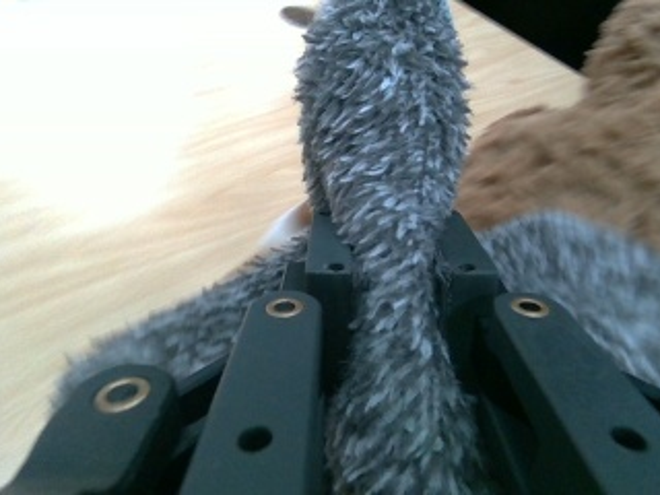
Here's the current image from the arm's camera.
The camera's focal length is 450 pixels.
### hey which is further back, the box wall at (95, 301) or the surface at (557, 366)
not in the image

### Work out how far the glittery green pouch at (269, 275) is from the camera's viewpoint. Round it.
glittery green pouch not visible

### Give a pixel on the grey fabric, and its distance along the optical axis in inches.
(382, 207), 4 inches

